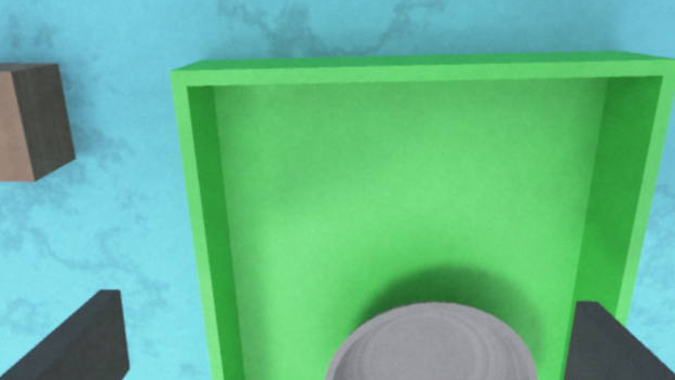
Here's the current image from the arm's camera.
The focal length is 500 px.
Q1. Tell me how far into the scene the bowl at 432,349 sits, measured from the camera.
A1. 7.6 inches

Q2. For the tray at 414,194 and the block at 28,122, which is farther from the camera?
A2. The tray

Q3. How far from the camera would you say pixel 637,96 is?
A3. 5.7 inches

